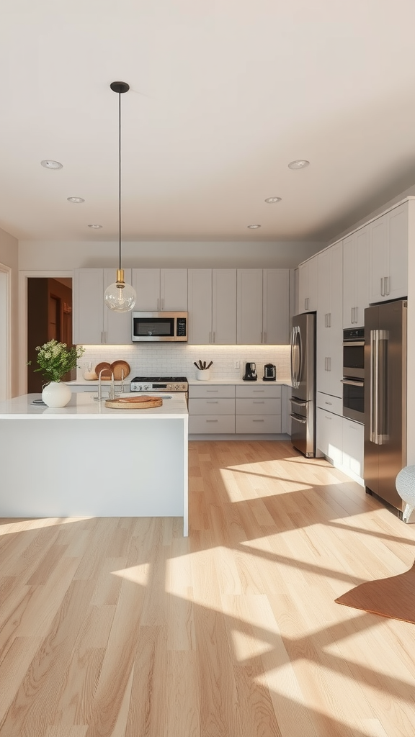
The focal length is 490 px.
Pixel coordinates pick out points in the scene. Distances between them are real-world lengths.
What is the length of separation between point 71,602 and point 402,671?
142 centimetres

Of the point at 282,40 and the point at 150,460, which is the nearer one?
the point at 282,40

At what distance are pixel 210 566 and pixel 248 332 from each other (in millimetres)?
4168

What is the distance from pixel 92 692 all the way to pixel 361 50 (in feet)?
9.80

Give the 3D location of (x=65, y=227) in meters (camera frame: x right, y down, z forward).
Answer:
(-1.73, -1.72, 6.02)

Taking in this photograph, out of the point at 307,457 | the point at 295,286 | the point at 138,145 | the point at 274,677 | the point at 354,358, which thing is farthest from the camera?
the point at 295,286

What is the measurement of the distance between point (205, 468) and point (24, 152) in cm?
319

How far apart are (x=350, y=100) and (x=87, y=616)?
3.08 m

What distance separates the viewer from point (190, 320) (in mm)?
6488

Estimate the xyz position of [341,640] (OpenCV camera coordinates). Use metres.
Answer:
(0.54, 1.10, 2.00)

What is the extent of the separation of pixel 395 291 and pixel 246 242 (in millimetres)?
3498

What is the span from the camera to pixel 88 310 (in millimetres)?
6391

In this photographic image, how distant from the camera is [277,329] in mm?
6559

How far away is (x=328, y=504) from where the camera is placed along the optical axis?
12.5ft

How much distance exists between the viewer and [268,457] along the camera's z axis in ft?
17.9

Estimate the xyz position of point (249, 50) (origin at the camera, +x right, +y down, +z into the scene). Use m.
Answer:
(0.21, -1.57, 2.44)

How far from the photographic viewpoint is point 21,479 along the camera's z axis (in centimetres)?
344

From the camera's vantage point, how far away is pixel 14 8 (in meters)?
2.15

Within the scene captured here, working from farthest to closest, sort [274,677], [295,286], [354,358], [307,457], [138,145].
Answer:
[295,286] > [307,457] > [354,358] > [138,145] > [274,677]

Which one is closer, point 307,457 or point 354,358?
point 354,358

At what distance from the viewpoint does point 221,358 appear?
6824 millimetres

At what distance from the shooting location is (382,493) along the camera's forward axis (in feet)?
12.3

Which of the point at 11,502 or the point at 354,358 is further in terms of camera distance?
the point at 354,358
